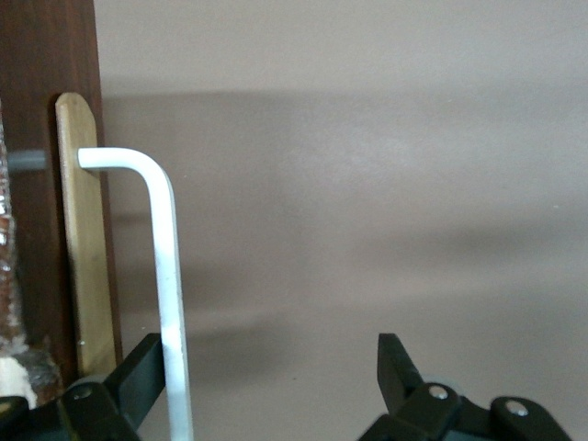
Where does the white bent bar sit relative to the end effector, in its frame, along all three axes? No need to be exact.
left 6 cm; up 9 cm; back 2 cm
